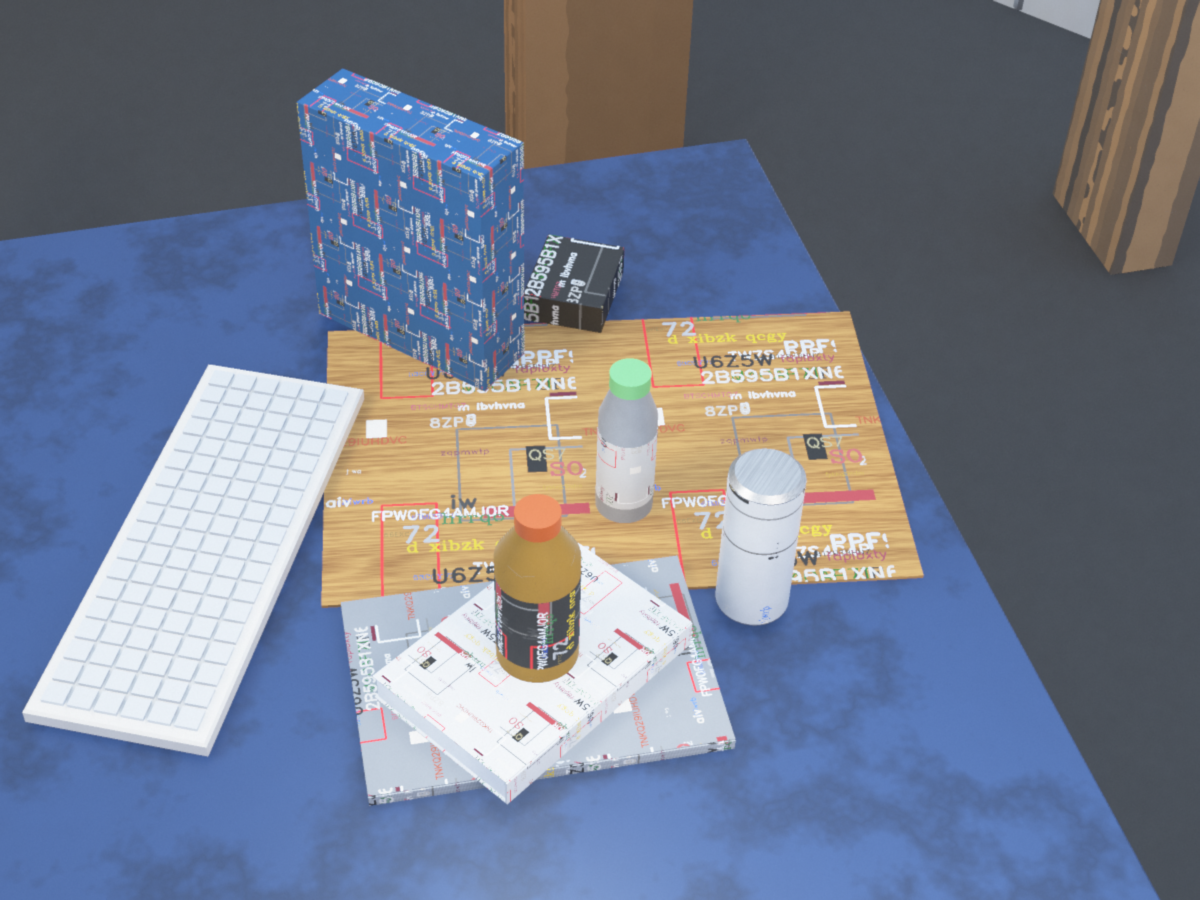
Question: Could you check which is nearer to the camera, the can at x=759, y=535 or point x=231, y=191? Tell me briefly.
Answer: The can at x=759, y=535 sits closer.

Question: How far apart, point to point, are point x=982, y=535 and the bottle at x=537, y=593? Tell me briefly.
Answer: Around 1.59 m, point to point.

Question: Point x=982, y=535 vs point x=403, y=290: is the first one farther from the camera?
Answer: yes

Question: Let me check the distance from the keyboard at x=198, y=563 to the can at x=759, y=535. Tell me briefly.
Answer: Straight line: 0.41 m.

